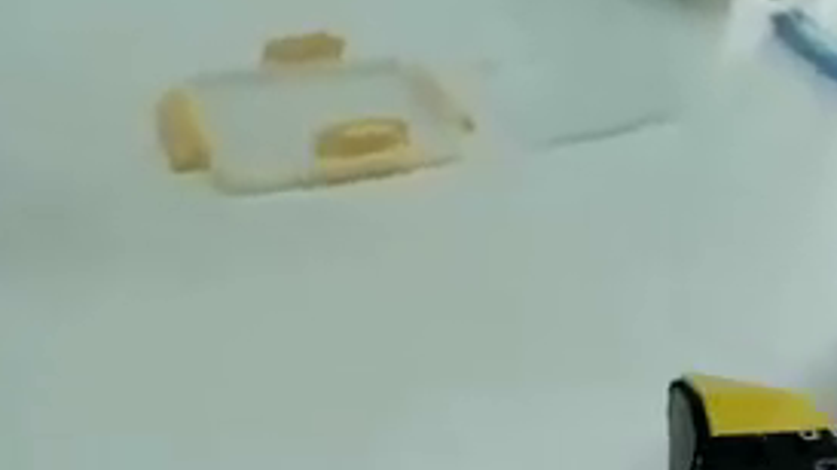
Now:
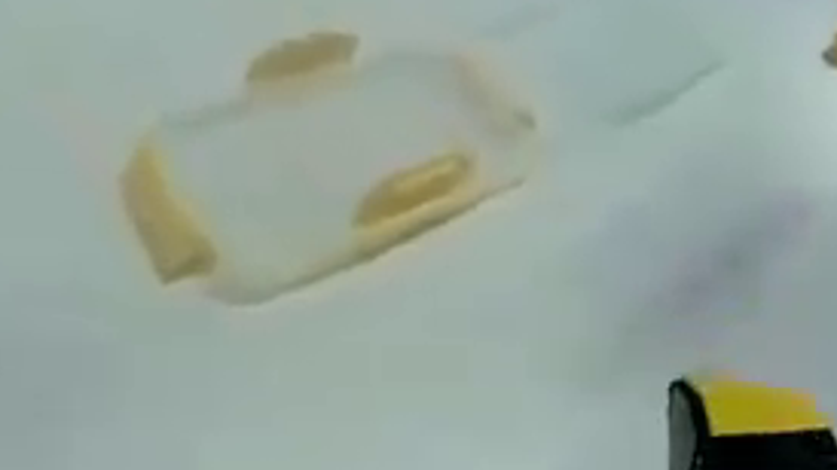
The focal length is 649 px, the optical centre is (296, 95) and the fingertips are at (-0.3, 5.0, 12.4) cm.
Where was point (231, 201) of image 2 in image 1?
[232, 131]
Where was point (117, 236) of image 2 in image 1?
[143, 139]
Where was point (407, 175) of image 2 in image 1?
[353, 126]
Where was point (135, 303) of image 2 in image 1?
[147, 183]
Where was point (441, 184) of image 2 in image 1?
[382, 140]
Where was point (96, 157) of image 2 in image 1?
[135, 90]
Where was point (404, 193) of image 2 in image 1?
[351, 139]
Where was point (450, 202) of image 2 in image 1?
[393, 159]
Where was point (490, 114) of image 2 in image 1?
[439, 111]
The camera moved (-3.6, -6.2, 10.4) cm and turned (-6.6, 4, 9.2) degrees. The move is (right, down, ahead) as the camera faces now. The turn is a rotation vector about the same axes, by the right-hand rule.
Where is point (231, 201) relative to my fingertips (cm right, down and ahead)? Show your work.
Match in image 1: (232, 131)
Lens distortion: small
Corrected for the turn = (232, 131) rotated by (6.6, -4, -9.2) degrees = (187, 70)
Shift in y = 70 - 201 = -131 px
Pixels from centre = 70 - 95 = -25 px
Depth = (focal length * move down - pixels from centre * move ahead) / shift = (649 * (-6.2) - (-25) * 10.4) / (-131) = (-4023.8 - (-260)) / (-131) = -3763.8 / (-131) = 28.7 cm
Right of the camera = (x - centre x) * depth / focal length = (231 - 296) * 28.7 / 649 = -2.9 cm
Down from the camera = (y - centre y) * depth / focal length = (201 - 95) * 28.7 / 649 = 4.7 cm
Offset = (right, down, depth) - fingertips = (-2.9, 4.7, 28.7) - (-0.3, 5.0, 12.4) = (-2.6, -0.3, 16.3) cm
Between the fingers? no
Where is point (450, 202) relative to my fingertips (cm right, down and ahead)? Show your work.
Match in image 1: (393, 159)
Lens distortion: small
Corrected for the turn = (393, 159) rotated by (6.6, -4, -9.2) degrees = (350, 72)
Shift in y = 72 - 202 = -130 px
Pixels from centre = 72 - 95 = -23 px
Depth = (focal length * move down - pixels from centre * move ahead) / shift = (649 * (-6.2) - (-23) * 10.4) / (-130) = (-4023.8 - (-239.2)) / (-130) = -3784.6 / (-130) = 29.1 cm
Right of the camera: about 7.1 cm
Down from the camera: about 5.0 cm
Offset = (right, down, depth) - fingertips = (7.1, 5.0, 29.1) - (-0.3, 5.0, 12.4) = (7.4, 0.0, 16.7) cm
Between the fingers? no
